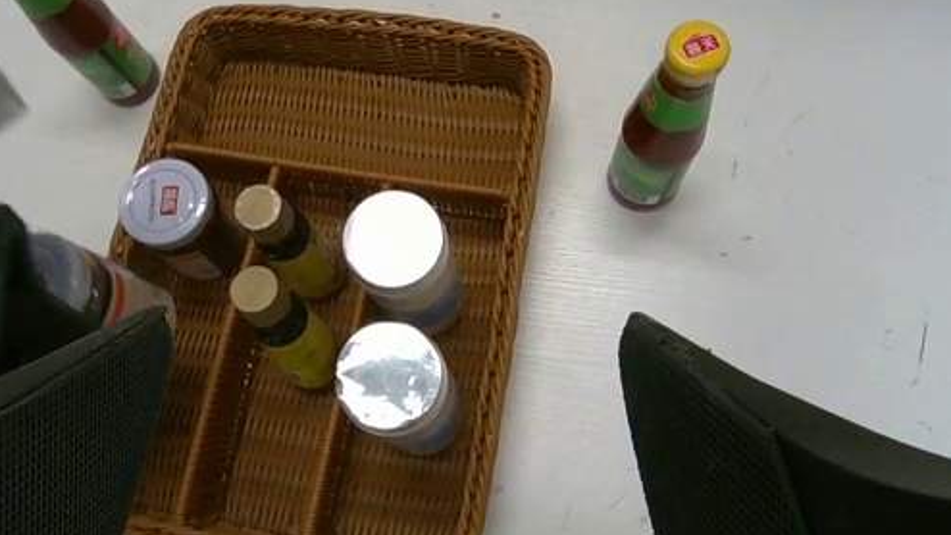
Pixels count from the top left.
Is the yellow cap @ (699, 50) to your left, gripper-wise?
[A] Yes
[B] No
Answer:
[B] No
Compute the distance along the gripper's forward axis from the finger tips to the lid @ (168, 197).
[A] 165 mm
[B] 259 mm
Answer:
[B] 259 mm
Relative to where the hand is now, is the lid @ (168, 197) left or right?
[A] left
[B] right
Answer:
[A] left
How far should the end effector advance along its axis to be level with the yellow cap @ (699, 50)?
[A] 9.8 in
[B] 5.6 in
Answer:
[A] 9.8 in
